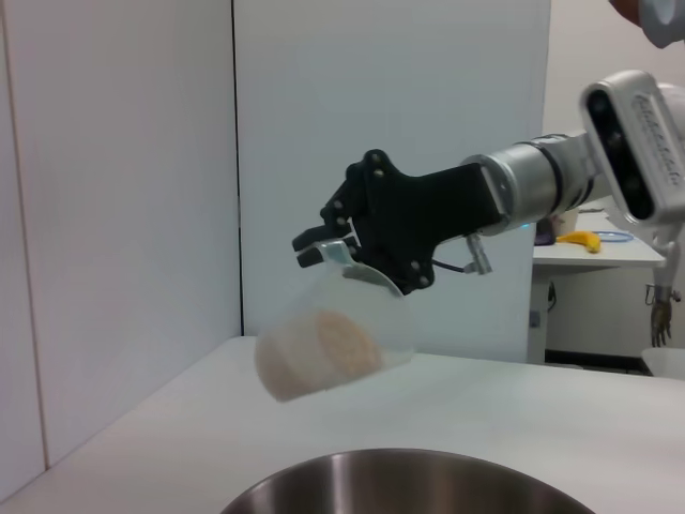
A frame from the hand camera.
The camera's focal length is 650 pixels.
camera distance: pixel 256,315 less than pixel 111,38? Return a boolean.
false
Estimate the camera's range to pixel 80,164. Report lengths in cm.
58.7 centimetres
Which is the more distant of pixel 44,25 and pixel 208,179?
pixel 208,179
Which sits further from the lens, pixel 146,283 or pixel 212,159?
pixel 212,159
